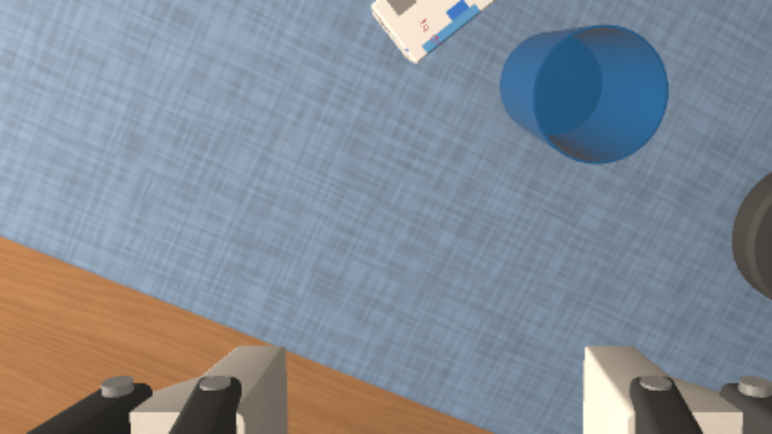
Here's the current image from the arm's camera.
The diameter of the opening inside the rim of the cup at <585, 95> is 5.9 centimetres.
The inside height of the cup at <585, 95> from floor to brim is 8.1 centimetres.
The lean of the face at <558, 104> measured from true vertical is 90°.
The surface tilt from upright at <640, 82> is 1°.
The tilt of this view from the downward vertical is 15°.
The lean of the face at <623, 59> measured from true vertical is 1°.
